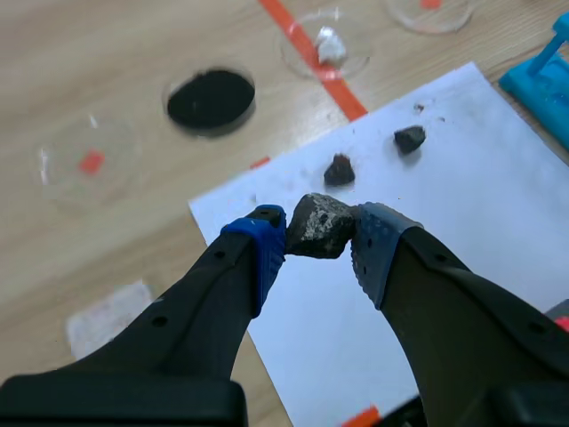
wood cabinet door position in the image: Not in view
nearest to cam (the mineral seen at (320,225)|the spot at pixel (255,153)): mineral seen at (320,225)
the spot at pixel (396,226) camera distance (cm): 11.0
